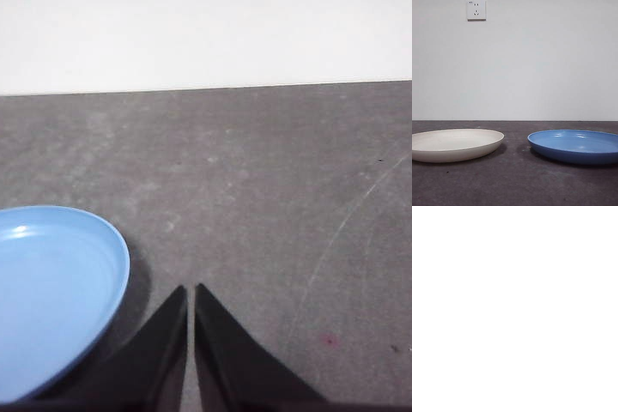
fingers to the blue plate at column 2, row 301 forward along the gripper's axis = 5.6 in.
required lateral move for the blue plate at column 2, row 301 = Left.
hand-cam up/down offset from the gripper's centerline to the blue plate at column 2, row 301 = Down by 3.9 in.
